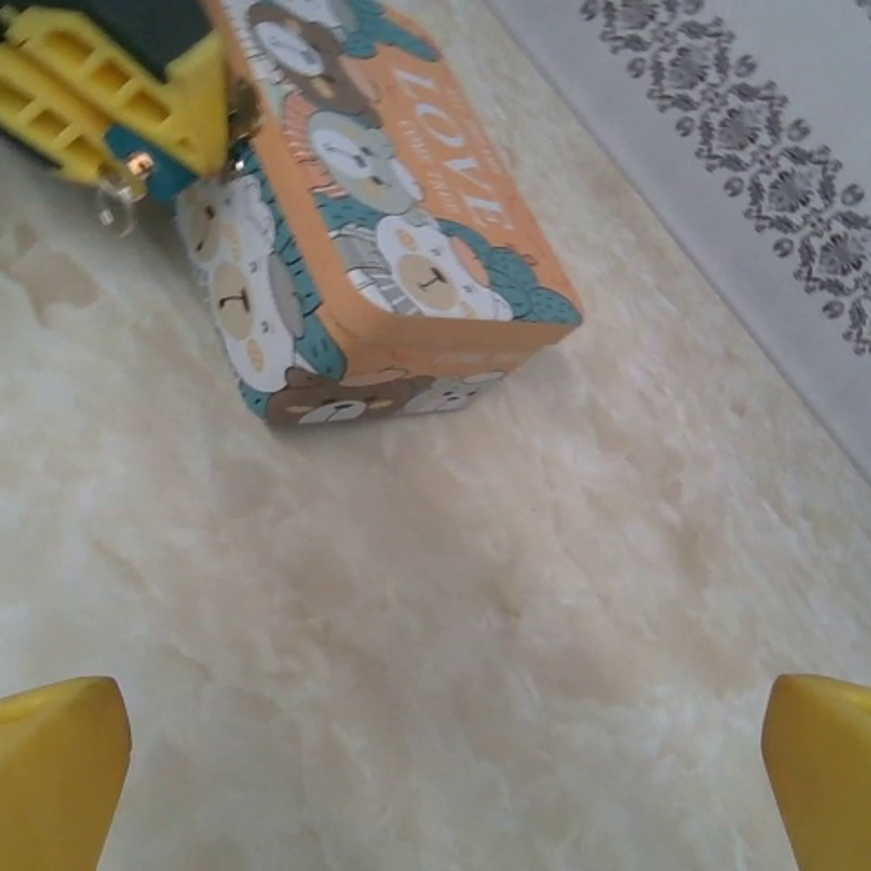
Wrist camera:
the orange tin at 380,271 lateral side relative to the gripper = left
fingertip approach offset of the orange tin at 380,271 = 15 centimetres
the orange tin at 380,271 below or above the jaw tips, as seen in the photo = above
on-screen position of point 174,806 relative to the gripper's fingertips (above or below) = below
